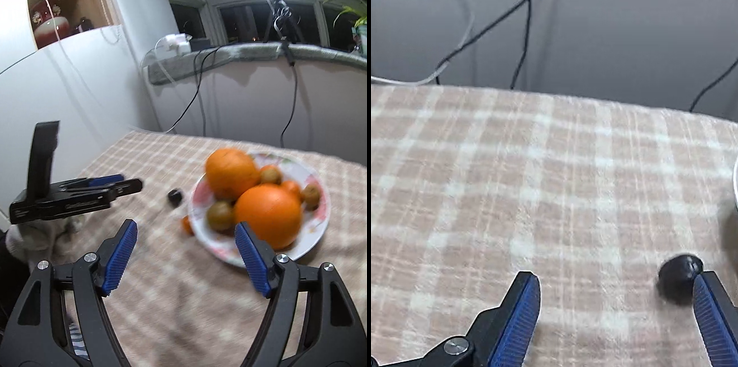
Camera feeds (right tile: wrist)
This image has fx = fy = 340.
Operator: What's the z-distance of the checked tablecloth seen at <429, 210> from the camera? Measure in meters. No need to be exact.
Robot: 0.20 meters
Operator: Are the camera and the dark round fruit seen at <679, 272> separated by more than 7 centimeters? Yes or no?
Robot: Yes
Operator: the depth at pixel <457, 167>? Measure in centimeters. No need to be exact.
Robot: 22 centimeters
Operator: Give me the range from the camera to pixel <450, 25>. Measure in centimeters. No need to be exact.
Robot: 39 centimeters
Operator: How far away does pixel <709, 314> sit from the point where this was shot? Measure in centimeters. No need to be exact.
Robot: 9 centimeters
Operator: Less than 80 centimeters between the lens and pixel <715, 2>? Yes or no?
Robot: Yes
